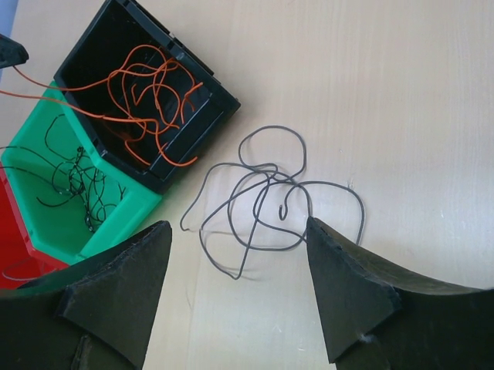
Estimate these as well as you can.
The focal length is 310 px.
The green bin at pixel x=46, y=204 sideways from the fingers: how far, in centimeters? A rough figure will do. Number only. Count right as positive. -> -22
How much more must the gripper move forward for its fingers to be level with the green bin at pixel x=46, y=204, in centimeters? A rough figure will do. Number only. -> 12
